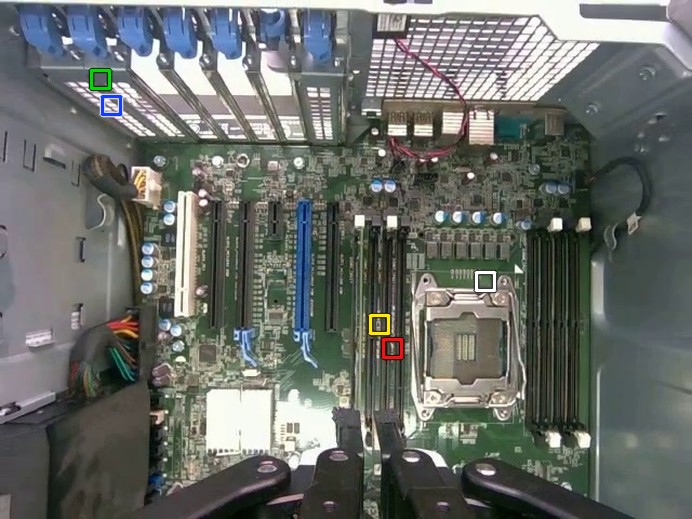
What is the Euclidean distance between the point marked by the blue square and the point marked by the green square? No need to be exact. roughly 34 millimeters
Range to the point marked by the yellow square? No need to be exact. roughly 303 millimeters
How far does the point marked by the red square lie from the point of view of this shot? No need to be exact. roughly 303 millimeters
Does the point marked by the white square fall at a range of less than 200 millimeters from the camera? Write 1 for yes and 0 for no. 0
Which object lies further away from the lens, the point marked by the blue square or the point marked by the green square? the point marked by the blue square
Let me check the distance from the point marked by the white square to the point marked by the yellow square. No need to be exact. roughly 83 millimeters
